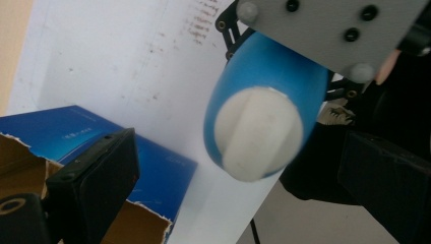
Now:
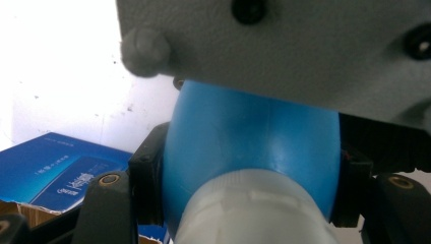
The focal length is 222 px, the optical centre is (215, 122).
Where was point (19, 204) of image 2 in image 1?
[48, 161]
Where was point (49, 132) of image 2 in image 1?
[74, 105]
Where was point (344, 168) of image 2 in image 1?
moved
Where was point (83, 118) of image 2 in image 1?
[110, 97]
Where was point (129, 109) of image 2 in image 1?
[155, 97]
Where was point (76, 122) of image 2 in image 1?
[102, 100]
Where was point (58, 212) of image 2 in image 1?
hidden
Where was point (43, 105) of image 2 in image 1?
[75, 78]
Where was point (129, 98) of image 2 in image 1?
[158, 86]
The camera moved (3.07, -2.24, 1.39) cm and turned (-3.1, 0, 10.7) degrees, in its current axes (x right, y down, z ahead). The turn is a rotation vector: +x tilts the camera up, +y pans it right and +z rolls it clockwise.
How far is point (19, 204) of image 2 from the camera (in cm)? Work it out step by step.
Same point in image 1: (48, 161)
Lens distortion: small
With the camera's turn undone = (48, 161) rotated by (3.1, 0, -10.7) degrees = (59, 179)
Disparity in x = 59 − 19 = 40 px
Pixels from centre = 59 − 215 = -156 px
Depth = (focal length × move right − pixels from centre × move ahead) ÷ disparity = (222 × 3.07 − (-156) × 1.39) ÷ 40 = (681.54 − (-216.84)) ÷ 40 = 898.38 ÷ 40 = 22.5 cm
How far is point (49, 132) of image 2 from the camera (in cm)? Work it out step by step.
Same point in image 1: (74, 105)
Lens distortion: small
With the camera's turn undone = (74, 105) rotated by (3.1, 0, -10.7) degrees = (72, 120)
Disparity in x = 72 − 49 = 23 px
Pixels from centre = 72 − 215 = -143 px
Depth = (focal length × move right − pixels from centre × move ahead) ÷ disparity = (222 × 3.07 − (-143) × 1.39) ÷ 23 = (681.54 − (-198.77)) ÷ 23 = 880.31 ÷ 23 = 38.3 cm
